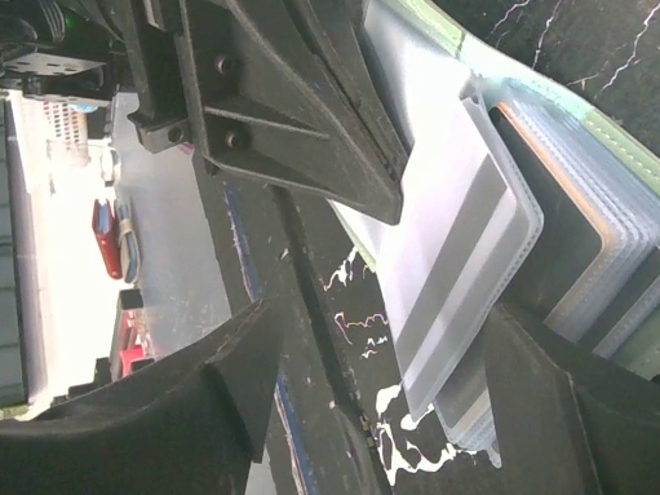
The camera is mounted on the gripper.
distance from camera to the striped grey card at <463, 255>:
147 mm.
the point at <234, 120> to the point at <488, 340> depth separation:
84 mm.
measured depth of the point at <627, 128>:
133 mm.
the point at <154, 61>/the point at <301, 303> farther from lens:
The point at <301, 303>.
